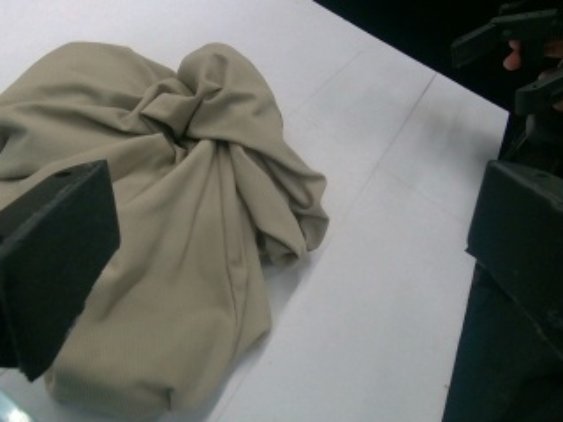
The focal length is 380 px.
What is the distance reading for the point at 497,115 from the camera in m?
0.490

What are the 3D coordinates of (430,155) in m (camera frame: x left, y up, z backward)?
(-0.150, 0.056, -0.390)

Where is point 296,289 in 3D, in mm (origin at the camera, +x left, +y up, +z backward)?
(-9, -50, -244)

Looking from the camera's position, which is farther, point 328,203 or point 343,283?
point 328,203

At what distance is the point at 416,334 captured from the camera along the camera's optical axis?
0.254 m

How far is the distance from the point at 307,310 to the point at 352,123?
21.3cm

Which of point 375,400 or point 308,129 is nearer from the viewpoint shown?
point 375,400

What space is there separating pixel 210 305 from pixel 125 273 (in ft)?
0.146

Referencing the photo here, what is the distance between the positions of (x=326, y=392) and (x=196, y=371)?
8.2 centimetres

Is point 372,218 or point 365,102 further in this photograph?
point 365,102

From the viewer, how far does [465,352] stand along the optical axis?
25.7 centimetres

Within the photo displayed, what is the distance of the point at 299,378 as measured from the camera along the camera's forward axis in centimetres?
21.0

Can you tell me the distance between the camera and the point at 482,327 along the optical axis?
0.269 metres

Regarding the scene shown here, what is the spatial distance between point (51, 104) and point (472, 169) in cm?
37.7

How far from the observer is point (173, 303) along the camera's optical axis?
176 millimetres

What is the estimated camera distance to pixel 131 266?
16.1cm

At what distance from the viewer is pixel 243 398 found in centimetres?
19.4

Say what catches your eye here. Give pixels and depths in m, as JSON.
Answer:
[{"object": "cloth", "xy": [162, 201], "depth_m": 0.176}]
